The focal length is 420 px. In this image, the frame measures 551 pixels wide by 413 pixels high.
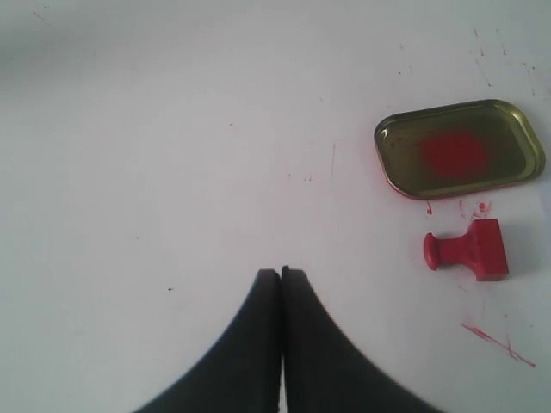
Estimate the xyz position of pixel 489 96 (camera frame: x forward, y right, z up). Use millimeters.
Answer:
(399, 201, 84)

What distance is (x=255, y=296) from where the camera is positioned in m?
0.098

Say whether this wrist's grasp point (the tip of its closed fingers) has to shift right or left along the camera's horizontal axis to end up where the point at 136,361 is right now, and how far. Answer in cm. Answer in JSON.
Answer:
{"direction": "left", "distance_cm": 9.7}

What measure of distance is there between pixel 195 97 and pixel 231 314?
21.2 centimetres

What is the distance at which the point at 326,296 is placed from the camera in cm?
31.3

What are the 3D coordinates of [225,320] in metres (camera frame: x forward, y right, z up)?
(0.306, -0.035, -0.096)

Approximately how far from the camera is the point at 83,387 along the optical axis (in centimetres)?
28.8

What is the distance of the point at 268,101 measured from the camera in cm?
40.7

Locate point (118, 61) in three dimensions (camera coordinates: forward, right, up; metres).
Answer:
(0.440, -0.160, 0.130)

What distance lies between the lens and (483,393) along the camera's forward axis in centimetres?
27.9

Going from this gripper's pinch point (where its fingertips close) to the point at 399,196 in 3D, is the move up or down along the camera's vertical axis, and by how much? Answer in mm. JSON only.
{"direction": "up", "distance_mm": 24}

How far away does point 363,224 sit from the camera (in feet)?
1.120

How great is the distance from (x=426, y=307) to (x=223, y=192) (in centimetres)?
18.1

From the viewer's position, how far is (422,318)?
0.304 metres

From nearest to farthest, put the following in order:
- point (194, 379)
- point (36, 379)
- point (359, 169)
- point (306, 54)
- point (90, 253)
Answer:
point (194, 379) → point (36, 379) → point (90, 253) → point (359, 169) → point (306, 54)

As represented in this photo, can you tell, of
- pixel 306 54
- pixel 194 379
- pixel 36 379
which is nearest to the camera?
pixel 194 379

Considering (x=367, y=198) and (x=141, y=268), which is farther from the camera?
(x=367, y=198)

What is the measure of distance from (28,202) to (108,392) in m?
0.174

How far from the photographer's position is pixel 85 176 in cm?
37.2

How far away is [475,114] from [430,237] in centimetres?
13.7

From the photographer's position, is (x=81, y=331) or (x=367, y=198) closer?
(x=81, y=331)

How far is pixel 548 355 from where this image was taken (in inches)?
11.40

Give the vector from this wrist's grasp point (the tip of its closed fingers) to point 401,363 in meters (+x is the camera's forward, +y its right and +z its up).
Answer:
(0.170, 0.085, -0.088)

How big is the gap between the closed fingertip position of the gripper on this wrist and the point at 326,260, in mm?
212

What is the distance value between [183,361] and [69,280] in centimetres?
11.0

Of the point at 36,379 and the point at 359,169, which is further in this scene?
the point at 359,169

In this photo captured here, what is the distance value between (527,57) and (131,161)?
0.392 m
